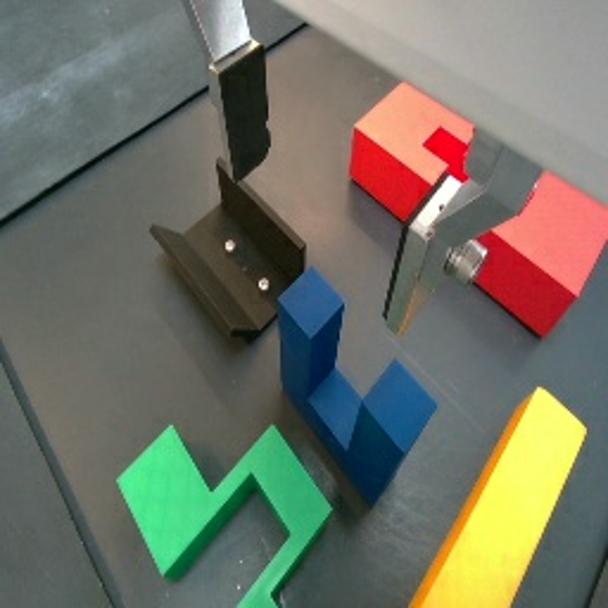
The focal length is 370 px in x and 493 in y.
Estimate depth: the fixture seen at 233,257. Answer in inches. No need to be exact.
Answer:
14
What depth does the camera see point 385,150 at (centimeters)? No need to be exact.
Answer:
36
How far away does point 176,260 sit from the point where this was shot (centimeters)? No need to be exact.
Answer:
32
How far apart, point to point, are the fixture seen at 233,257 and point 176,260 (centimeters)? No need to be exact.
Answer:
6
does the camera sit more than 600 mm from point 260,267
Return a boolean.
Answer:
false
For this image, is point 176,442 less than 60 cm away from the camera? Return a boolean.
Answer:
true
